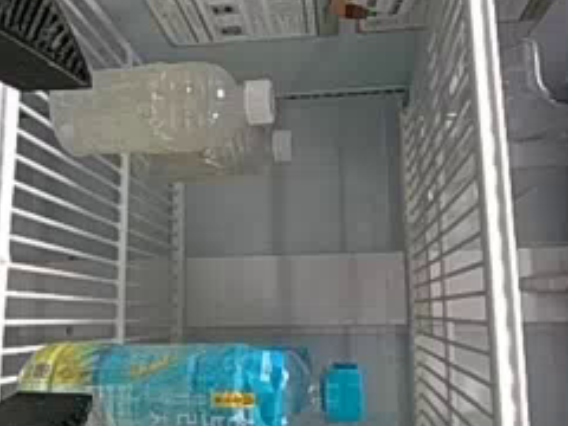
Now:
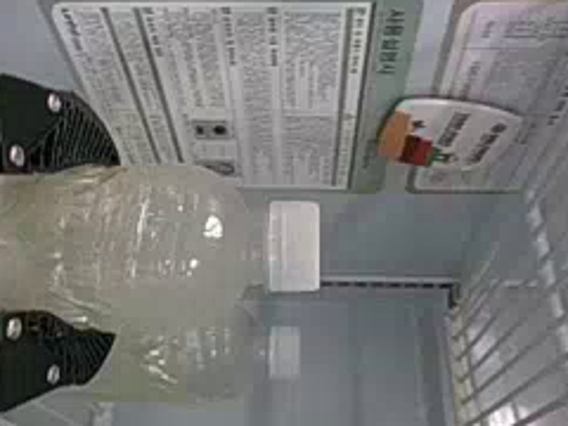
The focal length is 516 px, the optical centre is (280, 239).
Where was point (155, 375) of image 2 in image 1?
[209, 164]
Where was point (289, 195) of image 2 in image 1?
[280, 40]
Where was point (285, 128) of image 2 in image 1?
[269, 5]
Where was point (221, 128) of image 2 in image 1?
[229, 8]
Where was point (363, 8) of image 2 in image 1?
out of view
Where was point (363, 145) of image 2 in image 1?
[321, 10]
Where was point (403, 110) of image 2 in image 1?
out of view
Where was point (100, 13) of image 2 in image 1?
out of view
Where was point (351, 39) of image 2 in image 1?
out of view
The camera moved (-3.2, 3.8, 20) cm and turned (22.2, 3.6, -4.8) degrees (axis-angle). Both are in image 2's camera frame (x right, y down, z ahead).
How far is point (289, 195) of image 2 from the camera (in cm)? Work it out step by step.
Match in image 1: (280, 40)
Lens distortion: small
Without the rotation = (280, 40) rotated by (-22.2, -3.6, 4.8) degrees = (256, 248)
Shift in y = 248 − 195 = 53 px
Pixels from centre = 248 − 239 = 9 px
Depth = (focal length × move down − pixels from centre × move ahead) / shift = (516 × 3.8 − 9 × 20) / 53 = (1960.8 − 180) / 53 = 1780.8 / 53 = 33.6 cm
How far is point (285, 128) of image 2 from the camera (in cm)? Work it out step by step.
Match in image 1: (269, 5)
Lens distortion: small
Without the rotation = (269, 5) rotated by (-22.2, -3.6, 4.8) degrees = (249, 217)
Shift in y = 217 − 128 = 89 px
Pixels from centre = 217 − 239 = -22 px
Depth = (focal length × move down − pixels from centre × move ahead) / shift = (516 × 3.8 − (-22) × 20) / 89 = (1960.8 − (-440)) / 89 = 2400.8 / 89 = 27.0 cm
